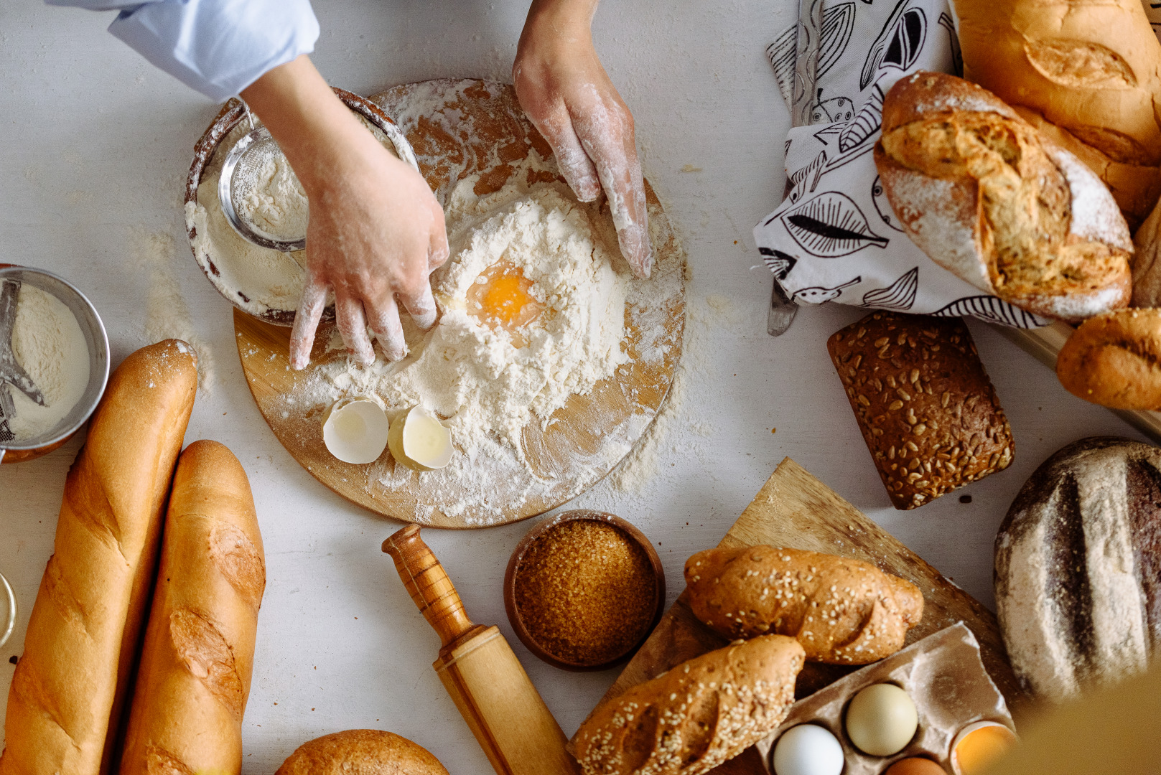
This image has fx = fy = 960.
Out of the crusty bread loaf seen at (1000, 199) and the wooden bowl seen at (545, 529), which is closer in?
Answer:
crusty bread loaf
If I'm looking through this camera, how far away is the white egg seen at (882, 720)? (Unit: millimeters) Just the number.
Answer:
592
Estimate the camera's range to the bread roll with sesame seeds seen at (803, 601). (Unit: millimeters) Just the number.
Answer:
605
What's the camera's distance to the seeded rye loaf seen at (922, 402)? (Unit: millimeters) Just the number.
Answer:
644
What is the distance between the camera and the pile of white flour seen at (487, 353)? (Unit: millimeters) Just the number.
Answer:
650
